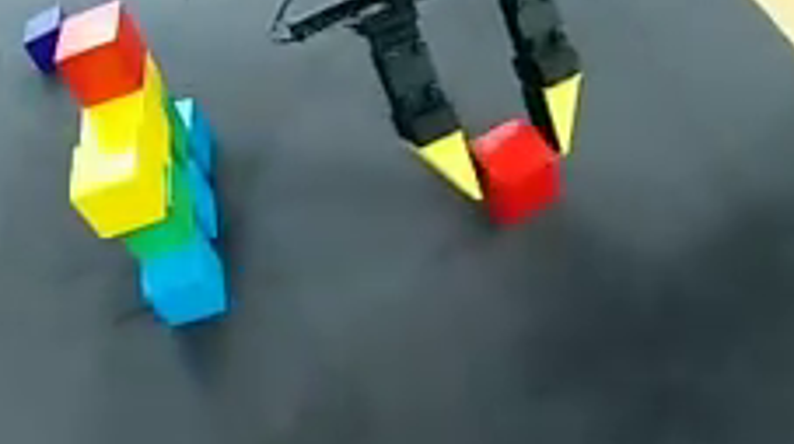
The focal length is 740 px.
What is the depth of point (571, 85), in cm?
32.3
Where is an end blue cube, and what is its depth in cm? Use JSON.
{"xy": [183, 288], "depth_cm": 31.4}
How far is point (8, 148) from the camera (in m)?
0.428
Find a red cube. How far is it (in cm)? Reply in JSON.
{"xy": [519, 169], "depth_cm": 32.2}
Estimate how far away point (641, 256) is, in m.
0.321
